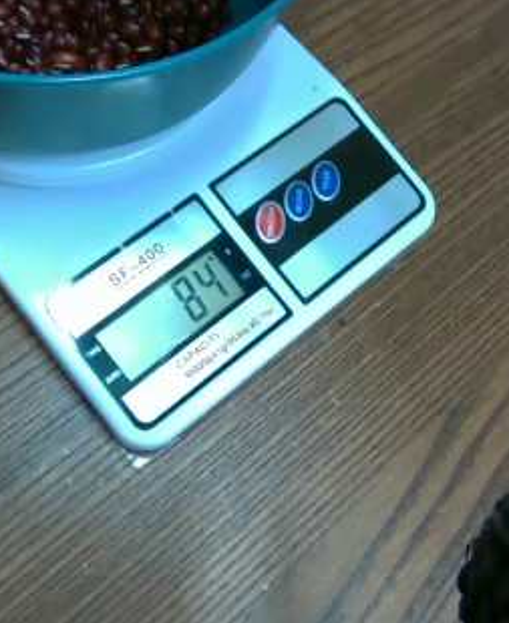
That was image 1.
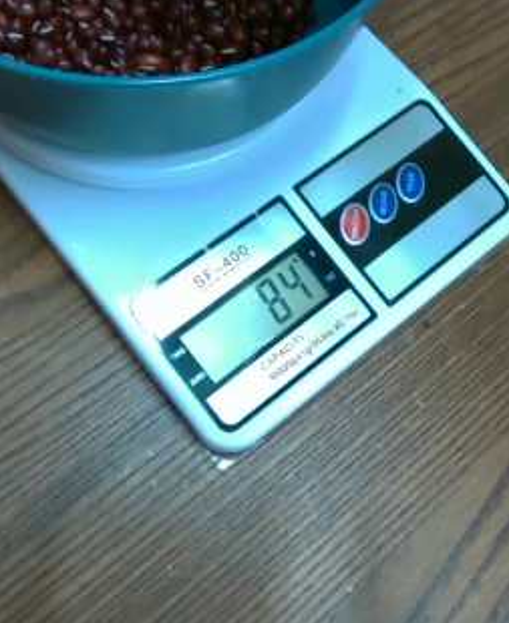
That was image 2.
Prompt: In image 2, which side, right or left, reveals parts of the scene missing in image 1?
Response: Left

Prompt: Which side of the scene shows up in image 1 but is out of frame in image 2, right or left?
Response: Right

